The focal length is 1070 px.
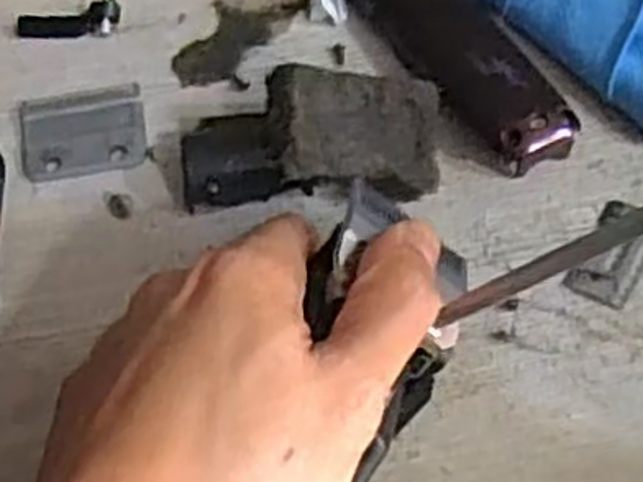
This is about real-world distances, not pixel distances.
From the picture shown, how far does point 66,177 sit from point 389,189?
0.401ft

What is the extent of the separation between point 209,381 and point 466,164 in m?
0.167

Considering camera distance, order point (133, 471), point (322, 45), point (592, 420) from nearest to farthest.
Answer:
point (133, 471)
point (592, 420)
point (322, 45)

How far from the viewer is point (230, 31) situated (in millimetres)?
435

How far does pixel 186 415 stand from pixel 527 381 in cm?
13.2

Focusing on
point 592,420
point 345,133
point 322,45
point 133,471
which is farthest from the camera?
point 322,45

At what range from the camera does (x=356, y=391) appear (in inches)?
10.45

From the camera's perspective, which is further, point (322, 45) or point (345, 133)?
point (322, 45)

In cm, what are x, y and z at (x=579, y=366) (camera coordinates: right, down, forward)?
(8.3, 4.0, 34.4)

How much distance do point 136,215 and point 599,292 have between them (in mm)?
165

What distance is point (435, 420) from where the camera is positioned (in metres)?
0.337

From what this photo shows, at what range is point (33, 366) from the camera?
0.355 metres

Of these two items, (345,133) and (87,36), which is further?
(87,36)

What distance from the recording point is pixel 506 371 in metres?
0.344

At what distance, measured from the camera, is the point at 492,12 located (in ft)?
1.380

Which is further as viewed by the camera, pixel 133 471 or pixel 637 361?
pixel 637 361

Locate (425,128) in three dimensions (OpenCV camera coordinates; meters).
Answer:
(0.037, -0.040, 0.384)

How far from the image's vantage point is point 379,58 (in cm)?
42.1

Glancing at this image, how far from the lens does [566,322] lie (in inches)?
13.85

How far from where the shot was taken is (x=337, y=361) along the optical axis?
0.268 metres

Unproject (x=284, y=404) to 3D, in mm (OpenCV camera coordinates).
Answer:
(-9, 39, 257)

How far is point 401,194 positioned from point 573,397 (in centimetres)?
9.0

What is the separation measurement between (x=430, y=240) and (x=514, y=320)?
62 mm
